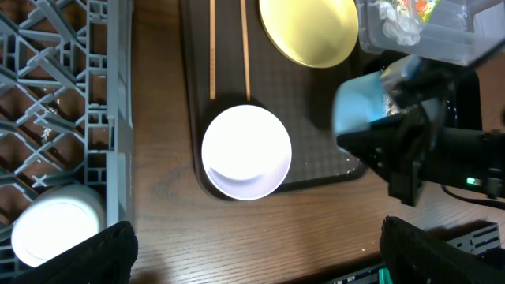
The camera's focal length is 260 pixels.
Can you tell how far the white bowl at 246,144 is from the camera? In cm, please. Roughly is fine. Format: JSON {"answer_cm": 36}
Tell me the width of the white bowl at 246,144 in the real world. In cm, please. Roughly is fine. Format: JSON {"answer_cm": 12}
